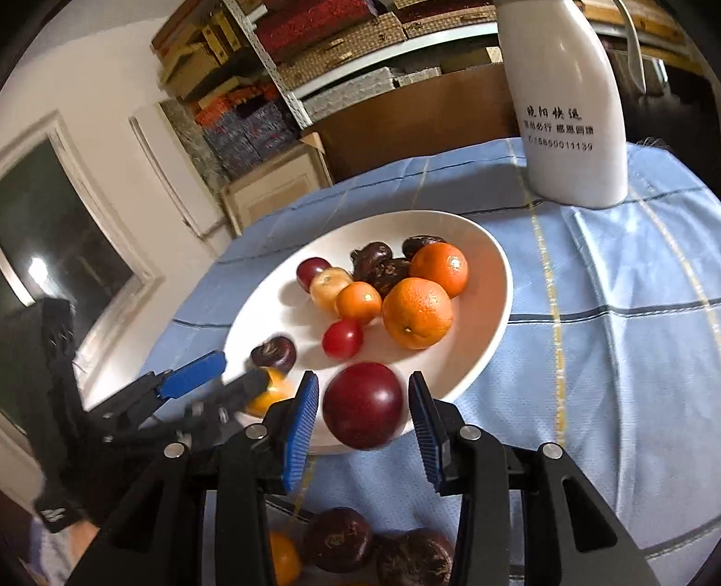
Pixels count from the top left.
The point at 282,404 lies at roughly 94 millimetres from the camera.
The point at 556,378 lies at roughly 138 millimetres from the camera.
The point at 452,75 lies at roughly 752 millimetres from the camera.
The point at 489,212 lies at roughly 294 millimetres from the camera.
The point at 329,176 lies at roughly 1119 millimetres from the camera.
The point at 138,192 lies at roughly 987 millimetres from the camera.
